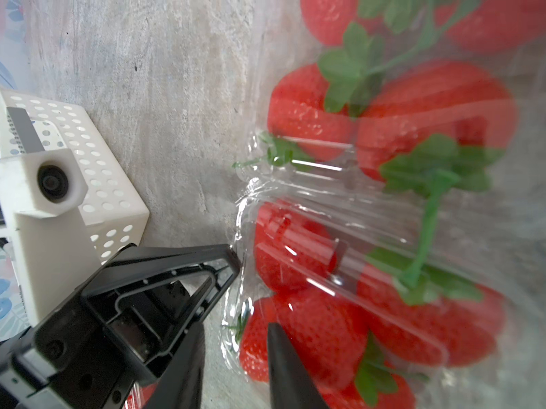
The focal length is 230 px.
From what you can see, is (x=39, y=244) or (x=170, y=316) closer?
(x=39, y=244)

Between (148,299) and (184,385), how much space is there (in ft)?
0.26

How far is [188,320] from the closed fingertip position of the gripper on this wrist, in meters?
0.05

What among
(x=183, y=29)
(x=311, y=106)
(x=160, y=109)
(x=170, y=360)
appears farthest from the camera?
(x=160, y=109)

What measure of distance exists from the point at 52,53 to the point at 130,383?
0.45m

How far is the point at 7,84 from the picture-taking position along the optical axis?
39.8cm

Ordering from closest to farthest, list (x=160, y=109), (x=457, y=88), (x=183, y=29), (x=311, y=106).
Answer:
1. (x=457, y=88)
2. (x=311, y=106)
3. (x=183, y=29)
4. (x=160, y=109)

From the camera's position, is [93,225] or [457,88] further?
[93,225]

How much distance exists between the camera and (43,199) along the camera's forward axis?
98 millimetres

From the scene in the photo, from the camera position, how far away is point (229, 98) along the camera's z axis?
15.1 centimetres

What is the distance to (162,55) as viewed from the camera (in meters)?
0.18

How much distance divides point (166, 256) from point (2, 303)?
2.313 feet

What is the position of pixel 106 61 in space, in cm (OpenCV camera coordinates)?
(-18.2, -14.6, 22.7)

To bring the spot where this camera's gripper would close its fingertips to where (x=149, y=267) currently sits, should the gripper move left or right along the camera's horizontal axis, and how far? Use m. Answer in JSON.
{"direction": "left", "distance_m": 0.052}

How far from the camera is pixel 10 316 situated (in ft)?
1.56

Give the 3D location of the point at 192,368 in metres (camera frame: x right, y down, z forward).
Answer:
(-0.028, 0.052, 0.075)

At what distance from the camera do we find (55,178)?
10.8cm

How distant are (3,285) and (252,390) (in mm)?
678

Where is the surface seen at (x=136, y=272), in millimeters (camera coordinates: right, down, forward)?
(-72, 33, 111)

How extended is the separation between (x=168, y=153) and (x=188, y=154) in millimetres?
28

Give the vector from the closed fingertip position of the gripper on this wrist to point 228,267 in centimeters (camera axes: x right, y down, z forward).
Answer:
(-1.2, -1.8, 3.1)

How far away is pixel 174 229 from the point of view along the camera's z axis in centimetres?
20.5

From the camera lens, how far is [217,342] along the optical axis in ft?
0.65

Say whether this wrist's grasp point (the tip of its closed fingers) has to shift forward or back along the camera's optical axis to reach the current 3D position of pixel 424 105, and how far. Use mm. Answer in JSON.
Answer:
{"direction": "back", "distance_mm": 20}

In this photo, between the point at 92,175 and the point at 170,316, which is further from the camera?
the point at 92,175

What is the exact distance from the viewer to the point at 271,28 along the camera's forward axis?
0.13 metres

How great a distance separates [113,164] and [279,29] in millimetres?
216
